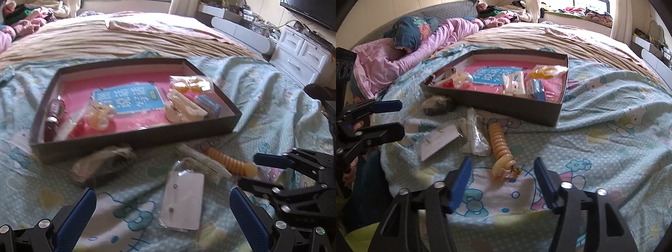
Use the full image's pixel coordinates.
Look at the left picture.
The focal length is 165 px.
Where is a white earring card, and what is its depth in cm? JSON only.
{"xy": [183, 202], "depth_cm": 15.8}
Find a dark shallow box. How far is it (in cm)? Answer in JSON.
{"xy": [141, 138], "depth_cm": 19.3}
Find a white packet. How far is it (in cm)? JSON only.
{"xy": [205, 162], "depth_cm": 18.5}
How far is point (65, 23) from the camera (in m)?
0.885
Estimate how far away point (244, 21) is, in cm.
155.9
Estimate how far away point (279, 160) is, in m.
0.181
